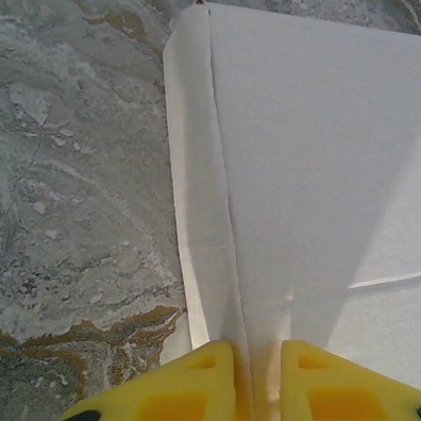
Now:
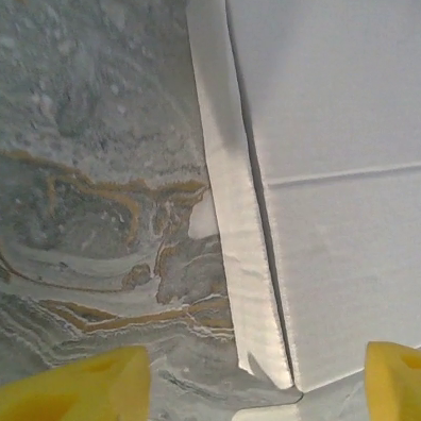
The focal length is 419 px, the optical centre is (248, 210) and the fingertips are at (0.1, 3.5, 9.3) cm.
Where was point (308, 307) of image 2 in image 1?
out of view
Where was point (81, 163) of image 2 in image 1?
[0, 319]
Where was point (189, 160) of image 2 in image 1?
[153, 280]
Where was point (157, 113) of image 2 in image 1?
[103, 226]
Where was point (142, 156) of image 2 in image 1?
[87, 290]
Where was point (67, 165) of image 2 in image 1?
out of view
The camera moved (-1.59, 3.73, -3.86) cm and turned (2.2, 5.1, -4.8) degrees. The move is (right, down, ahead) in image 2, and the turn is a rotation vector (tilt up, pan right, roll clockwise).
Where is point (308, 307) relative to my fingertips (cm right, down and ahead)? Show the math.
Match in image 1: out of view, so can't triangulate
Depth by eye ≈ 12.4 cm
Right of the camera = (x − centre x) × depth ÷ focal length = (308 − 248) × 12.4 ÷ 419 = 1.8 cm
Down from the camera = (y − centre y) × depth ÷ focal length = (307 − 210) × 12.4 ÷ 419 = 2.9 cm
Offset = (right, down, depth) − fingertips = (1.8, 2.9, 12.4) − (0.1, 3.5, 9.3) = (1.7, -0.6, 3.1) cm
Between the fingers? no
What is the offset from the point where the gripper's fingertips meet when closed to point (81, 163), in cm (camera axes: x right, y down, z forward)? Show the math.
Match in image 1: (0, 319)
Lens distortion: small
With the camera's turn undone = (0, 319) rotated by (-2.2, -5.1, 4.8) degrees = (-66, 319)
Shift in y = 319 − 163 = 156 px
Pixels from centre = 319 − 210 = 109 px
Depth = (focal length × move down − pixels from centre × move ahead) ÷ shift = (419 × 3.73 − 109 × (-3.86)) ÷ 156 = (1562.87 − (-420.74)) ÷ 156 = 1983.61 ÷ 156 = 12.7 cm
Right of the camera = (x − centre x) × depth ÷ focal length = (81 − 248) × 12.7 ÷ 419 = -5.1 cm
Down from the camera = (y − centre y) × depth ÷ focal length = (163 − 210) × 12.7 ÷ 419 = -1.4 cm
Offset = (right, down, depth) − fingertips = (-5.1, -1.4, 12.7) − (0.1, 3.5, 9.3) = (-5.2, -4.9, 3.4) cm
Between the fingers? no
